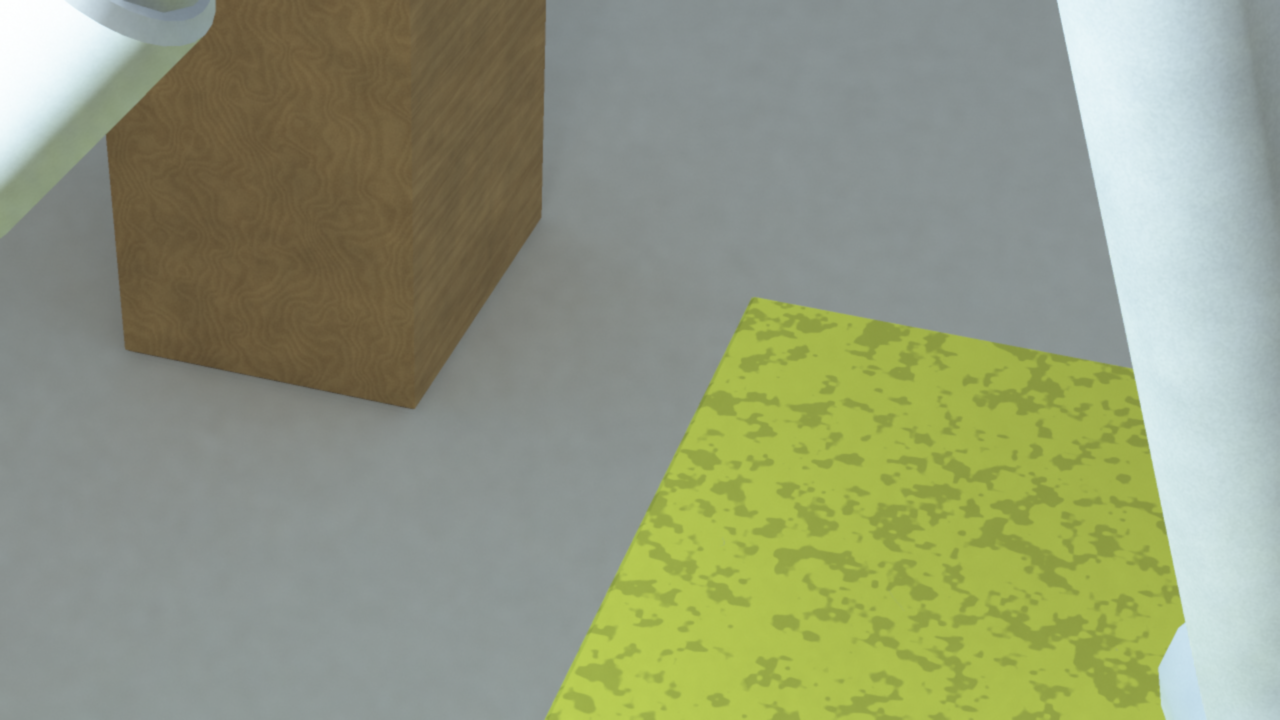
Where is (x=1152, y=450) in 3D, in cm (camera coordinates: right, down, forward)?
(10.7, 1.9, 51.7)

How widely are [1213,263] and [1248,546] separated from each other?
7.2cm

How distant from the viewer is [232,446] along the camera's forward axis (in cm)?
244.1

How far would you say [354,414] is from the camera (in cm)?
249.5

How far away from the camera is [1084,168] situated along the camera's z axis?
9.790ft

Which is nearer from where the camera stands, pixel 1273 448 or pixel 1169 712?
pixel 1273 448

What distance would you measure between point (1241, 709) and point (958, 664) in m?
0.357

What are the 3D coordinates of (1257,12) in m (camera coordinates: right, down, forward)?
(0.111, -0.062, 0.445)

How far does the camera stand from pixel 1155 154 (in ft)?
1.510

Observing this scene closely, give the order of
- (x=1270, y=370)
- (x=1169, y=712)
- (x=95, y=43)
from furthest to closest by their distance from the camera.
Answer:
(x=1169, y=712), (x=1270, y=370), (x=95, y=43)

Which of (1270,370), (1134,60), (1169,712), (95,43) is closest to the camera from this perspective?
(95,43)

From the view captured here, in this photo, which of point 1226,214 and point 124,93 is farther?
point 1226,214

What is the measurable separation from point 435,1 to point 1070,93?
110.9 cm

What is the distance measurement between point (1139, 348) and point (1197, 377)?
15 mm

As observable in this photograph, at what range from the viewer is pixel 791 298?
8.896ft

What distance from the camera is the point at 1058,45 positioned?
3.261 meters

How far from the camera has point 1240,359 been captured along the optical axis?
19.05 inches

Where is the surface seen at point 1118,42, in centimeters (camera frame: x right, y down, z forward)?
(8.7, -5.8, 44.9)

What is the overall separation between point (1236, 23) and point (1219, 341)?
0.226 feet

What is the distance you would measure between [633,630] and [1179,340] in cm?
44.6

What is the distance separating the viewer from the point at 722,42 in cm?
322.8

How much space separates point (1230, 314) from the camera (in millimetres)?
478
